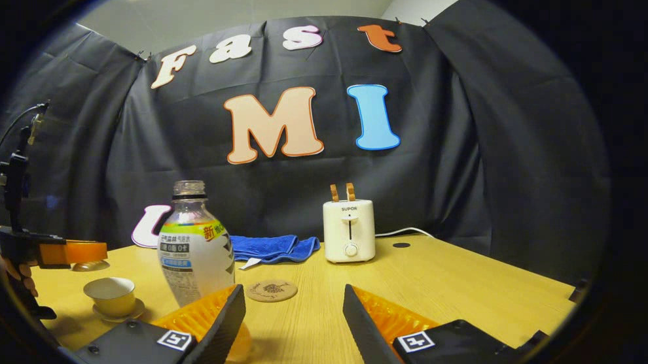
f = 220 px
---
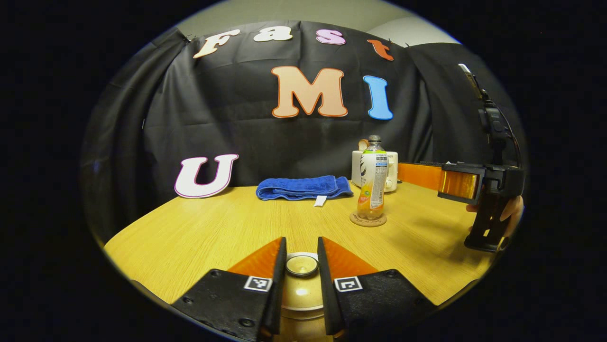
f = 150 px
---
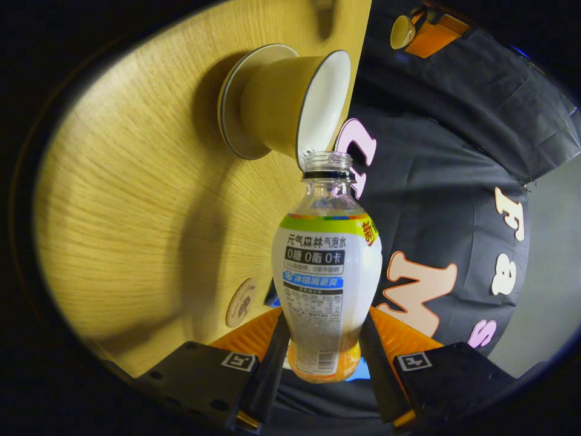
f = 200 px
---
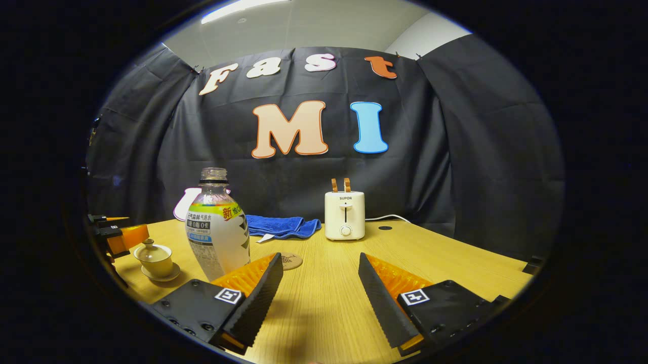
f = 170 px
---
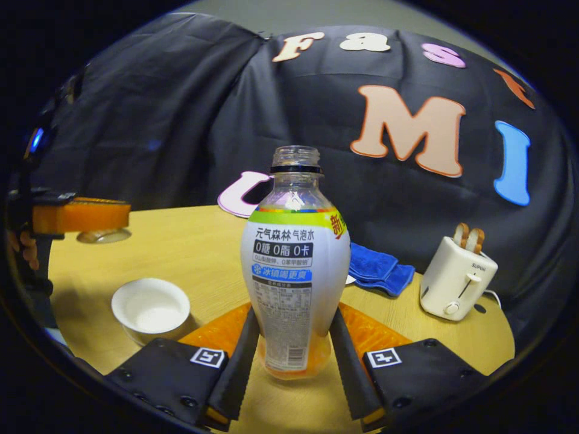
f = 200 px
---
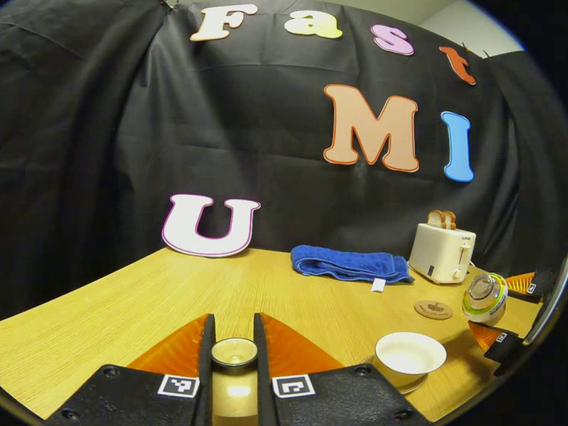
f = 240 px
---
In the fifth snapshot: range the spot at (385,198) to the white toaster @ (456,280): 38.2 cm
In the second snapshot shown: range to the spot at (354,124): 64.5 cm
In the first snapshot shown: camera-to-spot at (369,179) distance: 73.3 cm
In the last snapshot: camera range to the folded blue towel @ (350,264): 57.2 cm
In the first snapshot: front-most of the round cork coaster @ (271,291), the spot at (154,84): the round cork coaster @ (271,291)
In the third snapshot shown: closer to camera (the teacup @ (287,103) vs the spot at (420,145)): the teacup @ (287,103)
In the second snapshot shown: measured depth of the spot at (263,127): 63.2 cm
